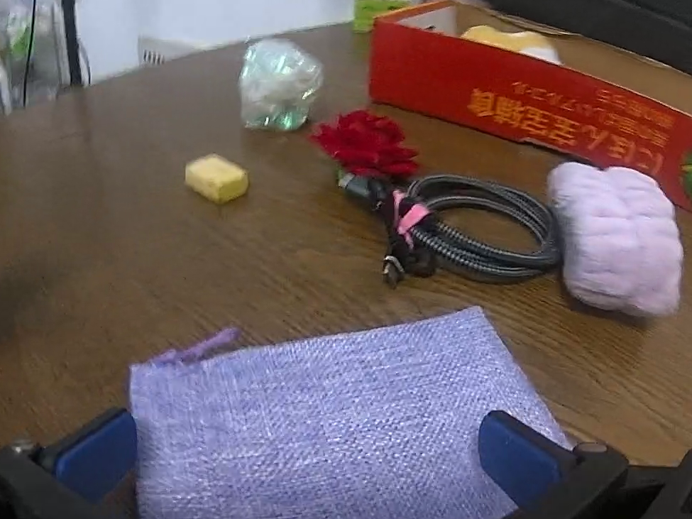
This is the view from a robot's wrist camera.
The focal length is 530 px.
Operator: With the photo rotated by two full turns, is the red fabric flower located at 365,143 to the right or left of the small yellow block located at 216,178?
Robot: right
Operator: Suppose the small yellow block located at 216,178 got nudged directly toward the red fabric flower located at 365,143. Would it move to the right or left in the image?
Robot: right
